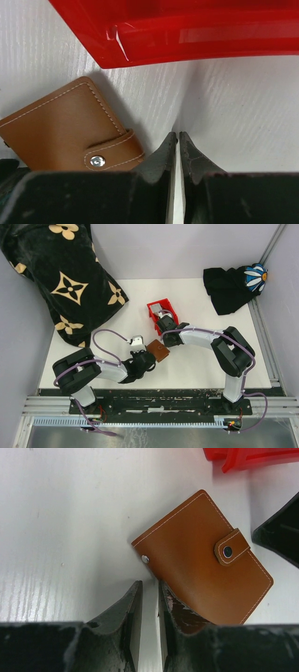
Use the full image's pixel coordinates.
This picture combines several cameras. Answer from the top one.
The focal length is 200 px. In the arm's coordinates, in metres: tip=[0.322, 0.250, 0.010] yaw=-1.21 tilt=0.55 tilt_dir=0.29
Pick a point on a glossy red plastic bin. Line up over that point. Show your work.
Glossy red plastic bin: at (216, 51)
Going straight down, the gripper lands at: (177, 134)
Gap right in the picture ≈ 0.019 m
Gap up in the picture ≈ 0.061 m
Picture right, in the arm's axes = (cos(yaw), sin(yaw)) = (cos(-1.21), sin(-1.21)) = (0.353, -0.936)
Picture up, in the arm's axes = (-sin(yaw), cos(yaw)) = (0.936, 0.353)
Move = gap right × picture right + gap up × picture up = 0.019 × (0.353, -0.936) + 0.061 × (0.936, 0.353) = (0.064, 0.004) m
Target = tip + move = (0.322, 0.250) + (0.064, 0.004) = (0.386, 0.254) m
Distance to move = √(0.064² + 0.004²) = 0.064 m
Lined up to begin with (within 0.02 m)? 0.064 ≥ 0.02, so no
